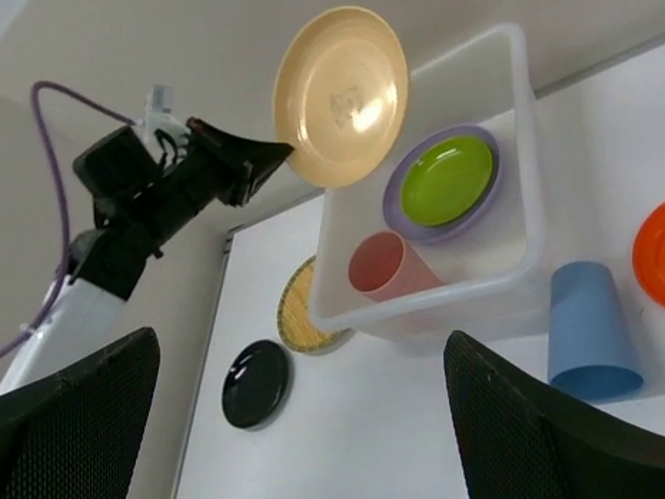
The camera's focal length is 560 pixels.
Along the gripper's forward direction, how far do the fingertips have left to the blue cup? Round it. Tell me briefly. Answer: 19 cm from the fingertips.
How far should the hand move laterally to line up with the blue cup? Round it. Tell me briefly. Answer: 25 cm to the right or so.
